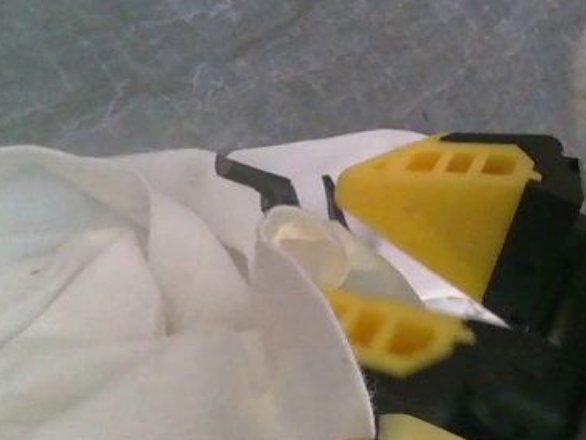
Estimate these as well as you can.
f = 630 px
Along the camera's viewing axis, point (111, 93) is 13.2 in out.
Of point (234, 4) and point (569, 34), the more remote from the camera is point (569, 34).
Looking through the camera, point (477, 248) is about 7.5 in away.
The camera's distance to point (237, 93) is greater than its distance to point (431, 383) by 9.5 in.
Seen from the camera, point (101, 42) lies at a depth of 13.3 in.
